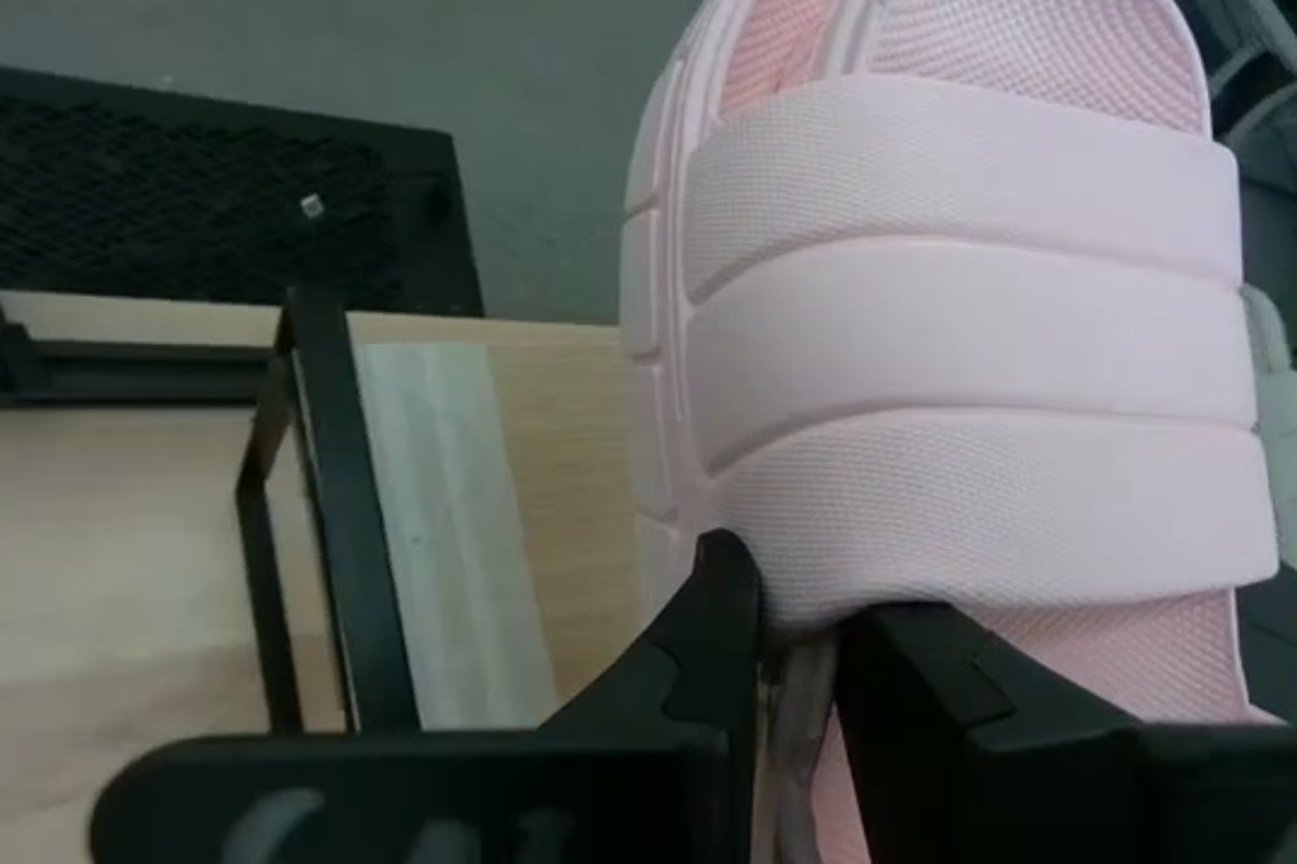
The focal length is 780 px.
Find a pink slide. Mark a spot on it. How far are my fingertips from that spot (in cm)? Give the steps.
Where the fingertips would meet: pixel (789, 575), depth ≈ 11.0 cm
Pink slide: pixel (932, 311), depth ≈ 10.2 cm
Forward = object depth - fingertip depth = 10.2 - 11.0 = -0.8 cm
Right of the fingertips ≈ 1.8 cm
Down from the fingertips ≈ -3.6 cm
Straight-line distance = sqrt(forward^2 + right^2 + down^2) = sqrt((-0.8)^2 + 1.8^2 + (-3.6)^2) = 4.1 cm
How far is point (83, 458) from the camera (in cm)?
28.7
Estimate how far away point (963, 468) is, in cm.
9.8
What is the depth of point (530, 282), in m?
1.25
